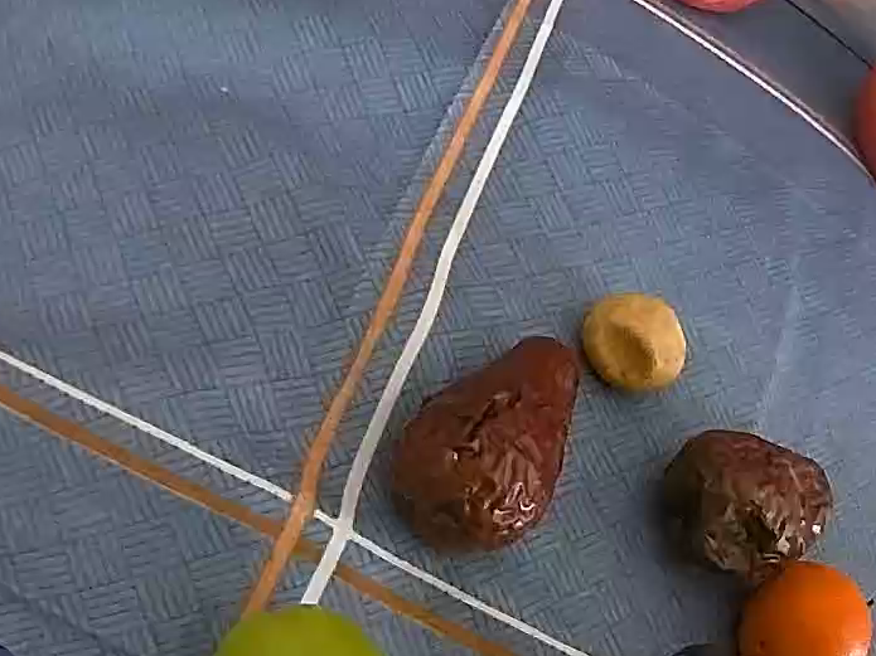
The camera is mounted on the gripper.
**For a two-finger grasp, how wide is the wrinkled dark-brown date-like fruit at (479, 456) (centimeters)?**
3.2cm.

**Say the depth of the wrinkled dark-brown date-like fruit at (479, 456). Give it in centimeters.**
14.1cm.

